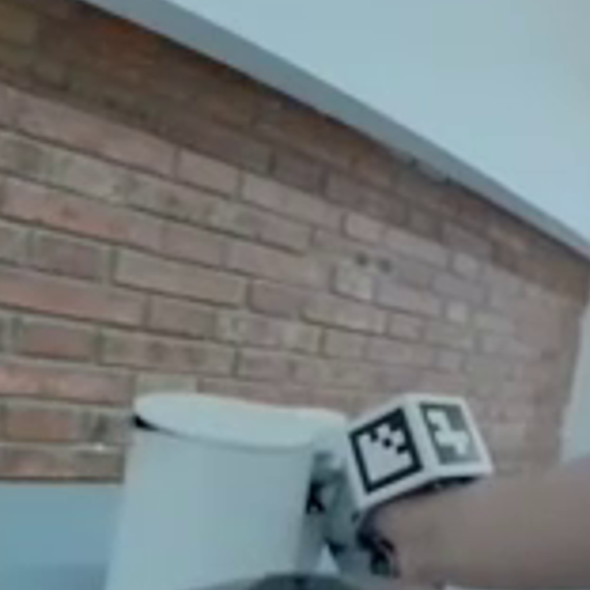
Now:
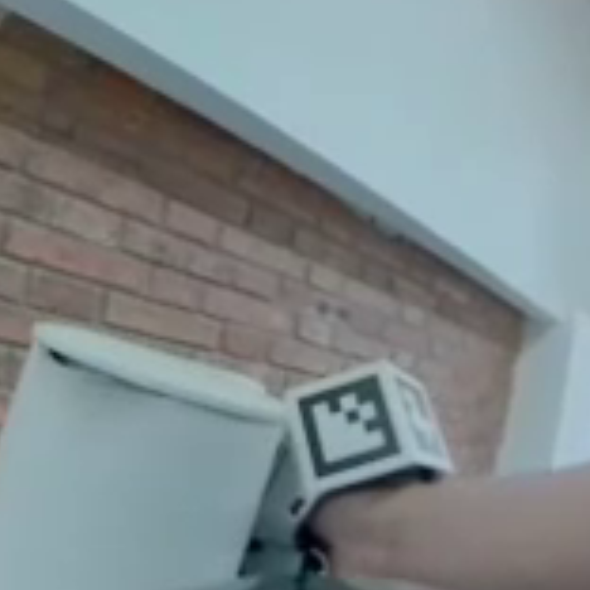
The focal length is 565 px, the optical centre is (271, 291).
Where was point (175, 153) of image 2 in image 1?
[185, 99]
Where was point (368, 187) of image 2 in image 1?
[402, 125]
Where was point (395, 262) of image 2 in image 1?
[442, 209]
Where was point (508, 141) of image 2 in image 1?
[563, 74]
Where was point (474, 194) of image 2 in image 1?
[527, 131]
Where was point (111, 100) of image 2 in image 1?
[109, 48]
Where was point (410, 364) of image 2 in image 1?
[464, 319]
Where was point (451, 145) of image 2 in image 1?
[497, 78]
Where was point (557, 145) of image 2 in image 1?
out of view
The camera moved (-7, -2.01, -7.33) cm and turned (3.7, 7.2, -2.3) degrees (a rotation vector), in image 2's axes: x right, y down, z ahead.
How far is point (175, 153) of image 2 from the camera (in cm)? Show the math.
In image 1: (185, 99)
Lens distortion: too large to triangulate
Estimated depth ≈ 90.5 cm
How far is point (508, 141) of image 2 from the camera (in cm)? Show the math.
In image 1: (563, 74)
Lens distortion: too large to triangulate
Estimated depth ≈ 149.2 cm
